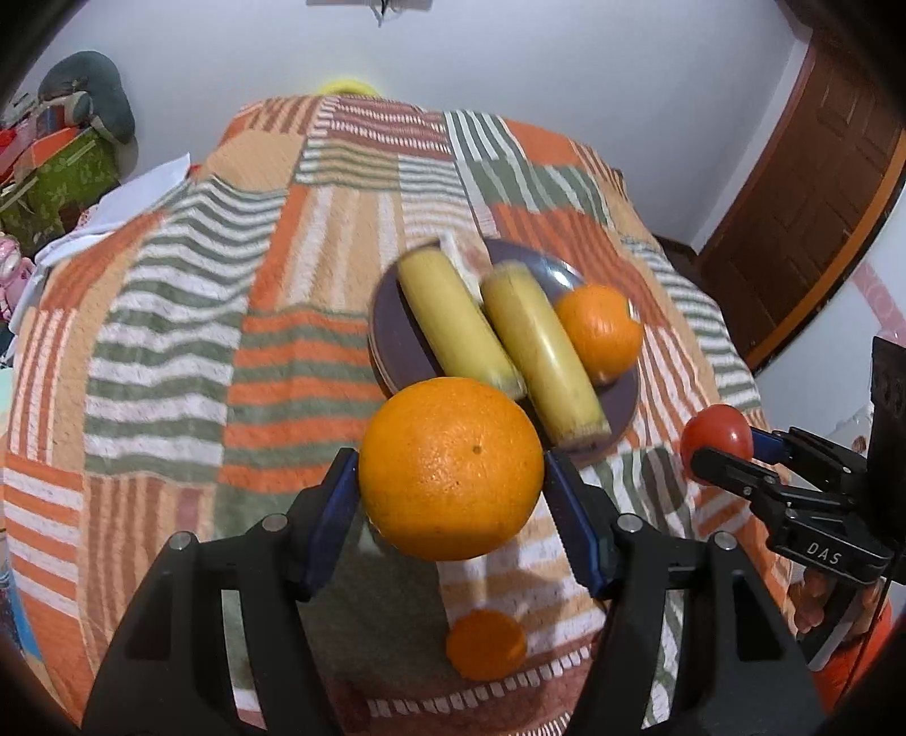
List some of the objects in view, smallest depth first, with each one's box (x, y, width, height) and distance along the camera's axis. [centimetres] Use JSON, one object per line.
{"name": "yellow corn cob", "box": [481, 262, 129, 188], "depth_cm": 17.3}
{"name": "yellow corn cob", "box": [397, 246, 128, 154], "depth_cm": 19.0}
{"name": "dark purple plate", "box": [369, 240, 271, 228], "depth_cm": 19.6}
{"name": "yellow round object", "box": [317, 78, 65, 19], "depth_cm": 85.5}

